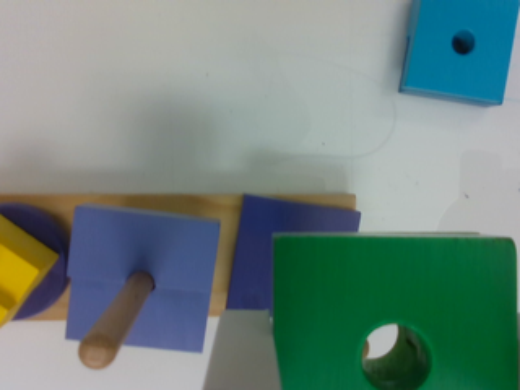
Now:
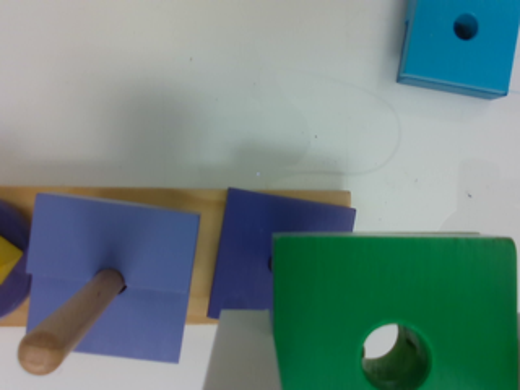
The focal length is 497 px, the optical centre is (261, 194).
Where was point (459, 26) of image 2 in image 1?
[457, 41]
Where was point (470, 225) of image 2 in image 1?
[467, 224]
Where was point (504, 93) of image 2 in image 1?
[499, 102]
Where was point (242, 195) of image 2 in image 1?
[256, 201]
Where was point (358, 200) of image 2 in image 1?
[363, 203]
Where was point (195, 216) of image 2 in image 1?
[215, 224]
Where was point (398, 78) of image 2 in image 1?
[400, 90]
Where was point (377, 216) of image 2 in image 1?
[381, 217]
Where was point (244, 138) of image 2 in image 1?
[257, 146]
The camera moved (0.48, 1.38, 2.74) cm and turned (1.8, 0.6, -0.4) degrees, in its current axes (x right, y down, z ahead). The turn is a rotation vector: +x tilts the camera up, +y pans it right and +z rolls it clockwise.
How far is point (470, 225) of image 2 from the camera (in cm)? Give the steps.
Same point in image 1: (467, 224)
Lens distortion: small
Without the rotation = (467, 224) rotated by (-1.8, -0.6, 0.4) degrees = (461, 241)
Parallax in y = 241 − 225 = 16 px
Pixels from centre = 241 − 194 = 47 px
Depth = (focal length × move down − pixels from centre × move ahead) / parallax = (497 × 1.38 − 47 × 2.74) / 16 = (685.86 − 128.78) / 16 = 557.08 / 16 = 34.8 cm
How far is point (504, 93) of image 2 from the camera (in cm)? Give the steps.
Same point in image 1: (499, 102)
Lens distortion: small
Without the rotation = (499, 102) rotated by (-1.8, -0.6, 0.4) degrees = (492, 120)
Parallax in y = 120 − 93 = 27 px
Pixels from centre = 120 − 194 = -74 px
Depth = (focal length × move down − pixels from centre × move ahead) / parallax = (497 × 1.38 − (-74) × 2.74) / 27 = (685.86 − (-202.76)) / 27 = 888.62 / 27 = 32.9 cm
